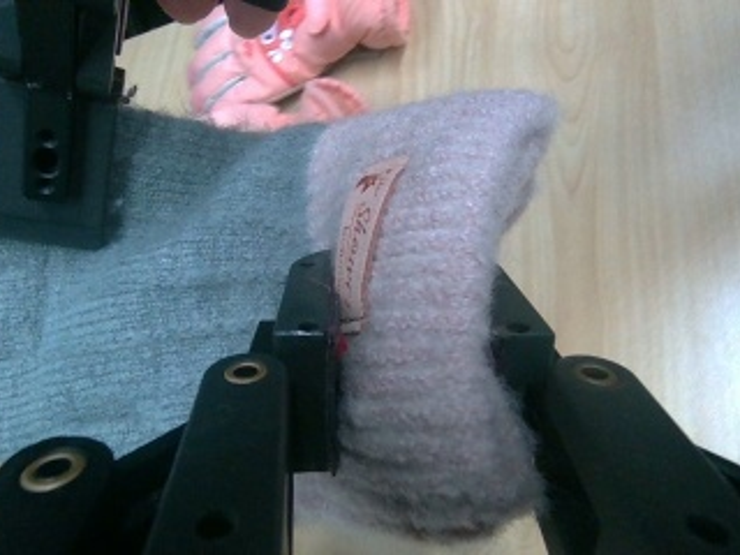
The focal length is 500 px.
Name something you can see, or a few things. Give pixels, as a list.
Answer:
- pale lilac cuff (438, 267)
- small sewn-in label (364, 232)

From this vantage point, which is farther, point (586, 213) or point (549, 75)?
point (549, 75)

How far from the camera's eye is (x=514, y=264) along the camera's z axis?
0.292 meters

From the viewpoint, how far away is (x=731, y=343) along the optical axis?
0.788ft

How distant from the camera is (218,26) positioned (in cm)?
40.6

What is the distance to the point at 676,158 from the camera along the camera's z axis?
0.902 ft

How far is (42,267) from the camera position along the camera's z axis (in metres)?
0.126

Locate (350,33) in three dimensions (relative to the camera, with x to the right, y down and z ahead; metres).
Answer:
(-0.014, -0.173, 0.355)

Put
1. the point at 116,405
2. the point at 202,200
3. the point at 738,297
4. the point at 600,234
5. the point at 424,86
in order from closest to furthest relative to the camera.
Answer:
the point at 116,405, the point at 202,200, the point at 738,297, the point at 600,234, the point at 424,86

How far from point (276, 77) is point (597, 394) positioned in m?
0.368

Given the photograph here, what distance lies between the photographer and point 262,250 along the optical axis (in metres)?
0.119

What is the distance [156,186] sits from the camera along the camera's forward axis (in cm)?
13.1

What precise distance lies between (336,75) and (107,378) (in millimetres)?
336

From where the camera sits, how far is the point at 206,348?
0.110 meters

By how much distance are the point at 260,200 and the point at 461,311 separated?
0.067m

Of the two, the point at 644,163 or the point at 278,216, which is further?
the point at 644,163

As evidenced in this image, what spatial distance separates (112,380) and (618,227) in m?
0.258

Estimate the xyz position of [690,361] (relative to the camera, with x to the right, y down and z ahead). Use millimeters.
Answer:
(151, 40, 244)
